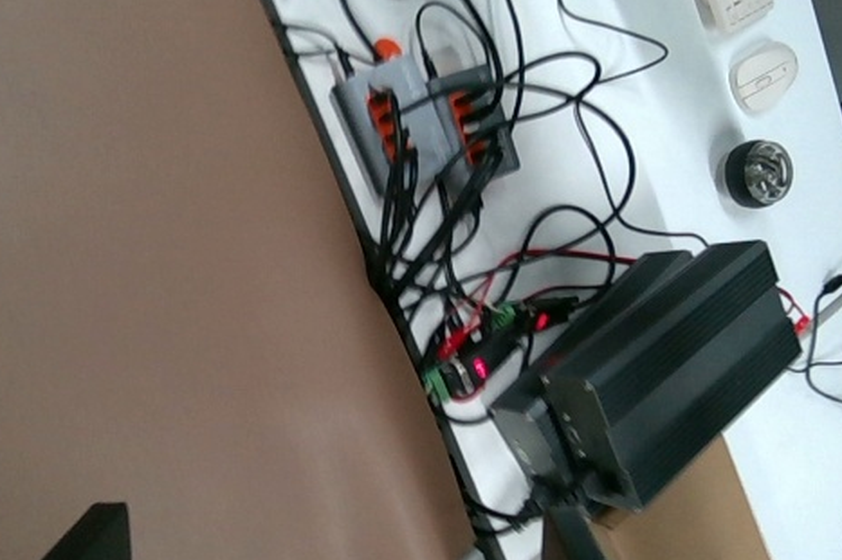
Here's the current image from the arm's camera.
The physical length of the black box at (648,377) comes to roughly two hundred ninety-three millimetres.
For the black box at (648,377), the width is one hundred forty-seven millimetres.
